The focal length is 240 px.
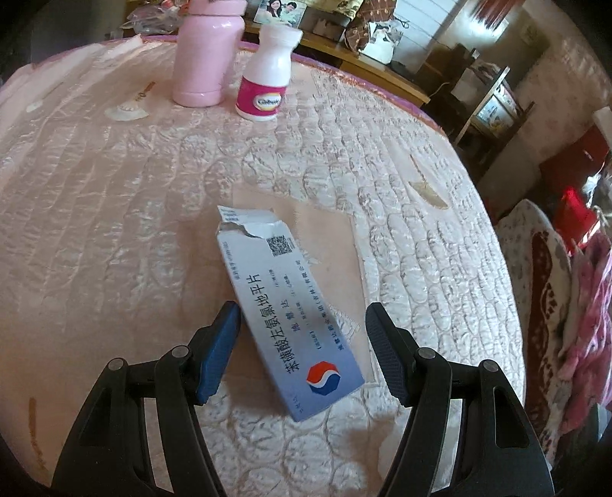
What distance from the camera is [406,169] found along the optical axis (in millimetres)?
282

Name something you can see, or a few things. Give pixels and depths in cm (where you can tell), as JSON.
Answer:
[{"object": "pink bottle", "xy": [207, 57], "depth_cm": 15.7}, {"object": "floral sofa", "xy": [543, 306]}, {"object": "white pill bottle", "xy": [268, 77], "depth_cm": 17.9}, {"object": "pink quilted bed", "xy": [115, 229], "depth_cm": 12.1}, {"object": "torn blue-and-white medicine box", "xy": [291, 317], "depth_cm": 11.8}]

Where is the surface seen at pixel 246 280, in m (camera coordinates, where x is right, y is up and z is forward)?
(-0.029, -0.016, 0.119)

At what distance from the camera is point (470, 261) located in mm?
239

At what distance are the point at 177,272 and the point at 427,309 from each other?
0.192m

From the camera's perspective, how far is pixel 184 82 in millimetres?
178

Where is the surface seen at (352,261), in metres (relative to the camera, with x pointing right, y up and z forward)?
(0.037, -0.008, 0.174)

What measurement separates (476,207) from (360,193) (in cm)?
28.2

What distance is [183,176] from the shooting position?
15.9cm

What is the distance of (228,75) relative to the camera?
19.2 centimetres

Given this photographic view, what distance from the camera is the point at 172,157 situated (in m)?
0.164

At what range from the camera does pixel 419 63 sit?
1029 millimetres

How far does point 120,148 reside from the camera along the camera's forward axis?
0.149 m

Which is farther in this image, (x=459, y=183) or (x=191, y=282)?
(x=459, y=183)

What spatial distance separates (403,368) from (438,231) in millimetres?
218

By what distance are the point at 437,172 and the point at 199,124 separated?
1.142 feet

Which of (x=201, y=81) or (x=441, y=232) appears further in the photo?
(x=441, y=232)

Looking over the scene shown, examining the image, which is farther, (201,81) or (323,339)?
(201,81)
